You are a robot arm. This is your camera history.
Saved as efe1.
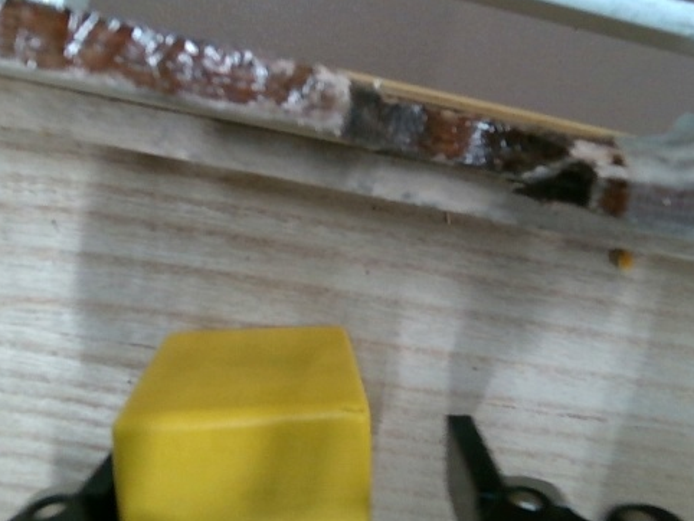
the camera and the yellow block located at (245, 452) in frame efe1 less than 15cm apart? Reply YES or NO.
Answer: YES
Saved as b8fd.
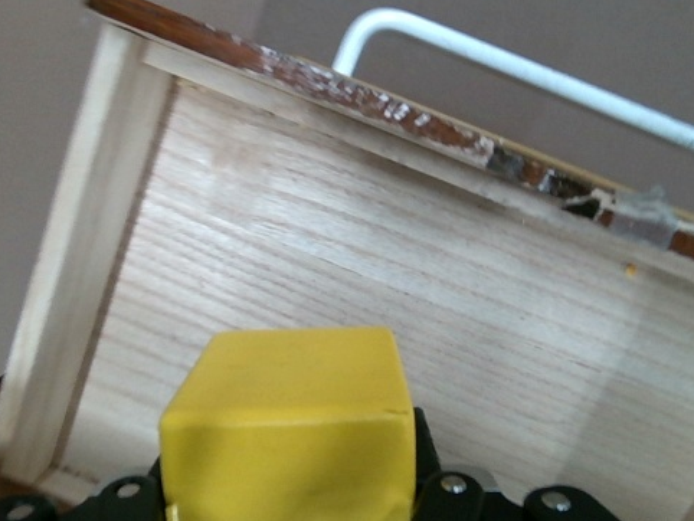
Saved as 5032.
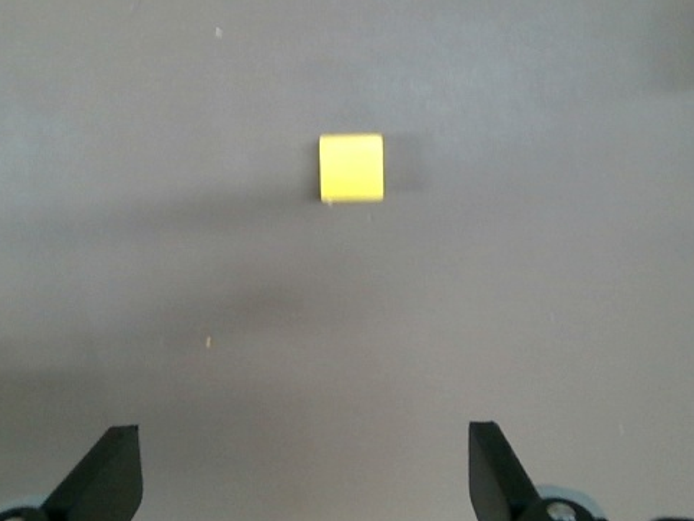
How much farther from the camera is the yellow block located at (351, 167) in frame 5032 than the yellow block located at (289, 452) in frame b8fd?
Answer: 31.9cm
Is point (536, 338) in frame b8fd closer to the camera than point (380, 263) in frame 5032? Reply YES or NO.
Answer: YES
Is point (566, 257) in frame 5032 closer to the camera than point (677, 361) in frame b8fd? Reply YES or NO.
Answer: NO
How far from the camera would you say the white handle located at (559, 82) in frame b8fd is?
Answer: approx. 20.5cm
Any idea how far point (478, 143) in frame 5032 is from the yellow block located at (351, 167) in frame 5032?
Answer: approx. 11.7cm
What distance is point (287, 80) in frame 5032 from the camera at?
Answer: approx. 46.5cm
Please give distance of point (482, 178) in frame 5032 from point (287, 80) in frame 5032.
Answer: approx. 18.7cm
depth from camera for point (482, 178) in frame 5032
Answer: approx. 47.7cm
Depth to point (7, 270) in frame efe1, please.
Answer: approx. 14.6cm
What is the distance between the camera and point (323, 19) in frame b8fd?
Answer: approx. 33.1cm
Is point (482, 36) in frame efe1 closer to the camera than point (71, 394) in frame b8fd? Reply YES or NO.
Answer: YES
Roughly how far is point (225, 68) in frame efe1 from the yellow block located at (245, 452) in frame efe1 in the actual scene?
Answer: approx. 7.1cm
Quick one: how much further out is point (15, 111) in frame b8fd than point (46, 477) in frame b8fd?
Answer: approx. 7.4cm
